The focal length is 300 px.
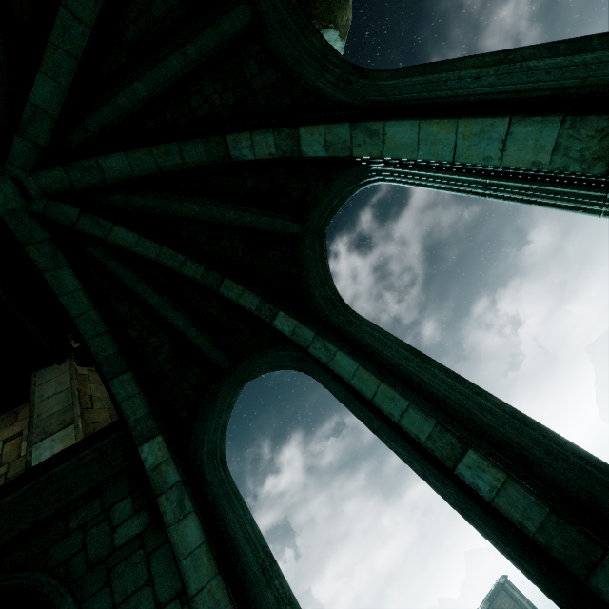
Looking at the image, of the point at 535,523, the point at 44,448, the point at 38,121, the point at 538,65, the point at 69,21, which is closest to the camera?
the point at 538,65

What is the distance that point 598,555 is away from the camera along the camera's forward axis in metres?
2.56

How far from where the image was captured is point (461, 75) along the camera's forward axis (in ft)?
9.68

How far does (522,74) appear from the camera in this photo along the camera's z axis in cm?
257

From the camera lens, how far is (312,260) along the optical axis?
5.83 metres

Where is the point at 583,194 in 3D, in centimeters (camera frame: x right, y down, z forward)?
(251, -99, 274)

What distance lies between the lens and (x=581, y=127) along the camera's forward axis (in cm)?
228

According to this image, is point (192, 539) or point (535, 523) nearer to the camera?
point (535, 523)

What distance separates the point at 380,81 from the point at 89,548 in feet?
23.7

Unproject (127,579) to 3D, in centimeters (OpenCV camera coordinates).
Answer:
(-228, 352, 391)

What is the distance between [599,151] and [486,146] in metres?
0.83

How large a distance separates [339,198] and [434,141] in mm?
2149

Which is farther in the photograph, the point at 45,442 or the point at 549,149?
the point at 45,442

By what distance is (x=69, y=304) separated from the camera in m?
5.31

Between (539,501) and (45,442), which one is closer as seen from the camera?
(539,501)

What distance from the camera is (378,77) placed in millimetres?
3674

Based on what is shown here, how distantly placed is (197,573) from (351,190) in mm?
5772

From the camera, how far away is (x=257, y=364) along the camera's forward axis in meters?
6.07

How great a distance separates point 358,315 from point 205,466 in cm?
362

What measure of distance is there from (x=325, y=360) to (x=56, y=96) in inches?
214

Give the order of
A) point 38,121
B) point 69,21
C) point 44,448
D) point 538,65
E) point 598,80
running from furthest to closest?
point 44,448, point 38,121, point 69,21, point 538,65, point 598,80

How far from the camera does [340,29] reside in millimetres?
6043

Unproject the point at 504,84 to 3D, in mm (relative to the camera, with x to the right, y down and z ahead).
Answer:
(1768, -1944, 2688)
